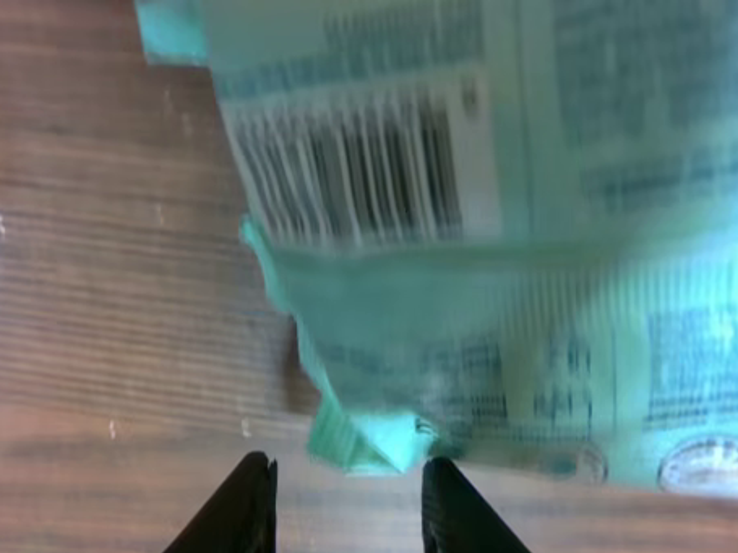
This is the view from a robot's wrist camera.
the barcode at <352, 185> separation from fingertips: 61 mm
